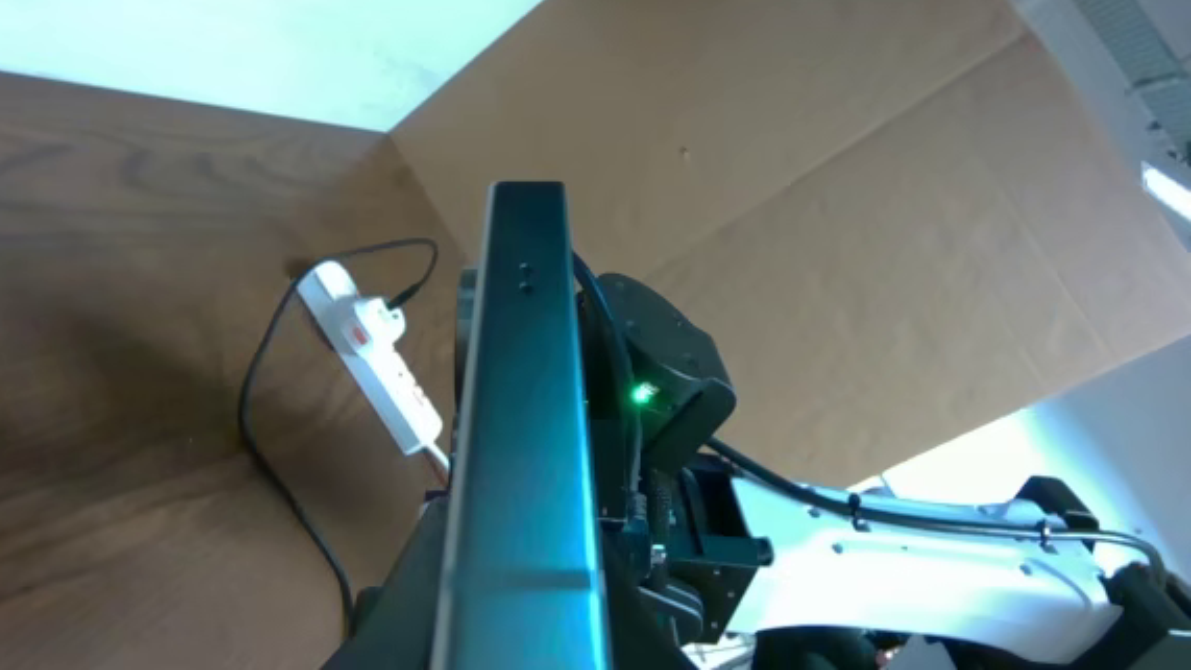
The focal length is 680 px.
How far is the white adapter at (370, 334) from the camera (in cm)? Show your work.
Real size ≈ 20.5 cm
Opposite edges: (324, 263), (437, 436)
Apparent size = √((437 - 324)² + (436 - 263)²) = 207 px
Distance from the camera = focal length · real size / apparent size = 680 · 20.5 / 207 = 67.3 cm
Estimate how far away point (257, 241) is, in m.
0.651
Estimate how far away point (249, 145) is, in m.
0.738
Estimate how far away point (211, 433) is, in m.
0.480
